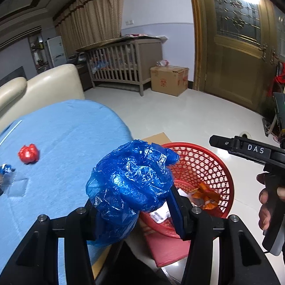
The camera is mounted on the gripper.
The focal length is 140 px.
> please estimate depth for the surface at [159, 116]
Answer in cm. Digits only.
148.9
> What's the depth to the blue cloth at [54, 136] (cm)? Digits only.
35.3
> If I'm looking through this camera, how far away is the surface at [245, 93] (cm)? Digits only.
150.6
> Nearer to camera: the surface at [216, 158], or the surface at [31, 216]?
surface at [31, 216]
> How much distance separates the camera from the surface at [121, 236] (cm)? Digits only.
8.2
